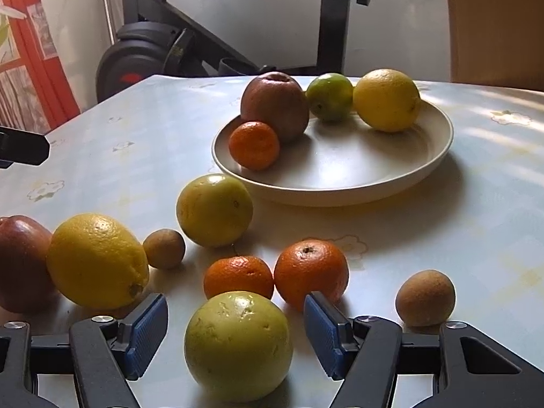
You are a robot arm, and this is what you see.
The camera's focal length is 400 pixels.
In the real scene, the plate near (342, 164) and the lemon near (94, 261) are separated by 0.198 m, point to point.
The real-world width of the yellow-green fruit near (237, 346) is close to 0.037 m.
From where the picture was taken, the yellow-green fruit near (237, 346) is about 0.125 m away.
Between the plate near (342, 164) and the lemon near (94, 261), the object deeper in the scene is the plate.
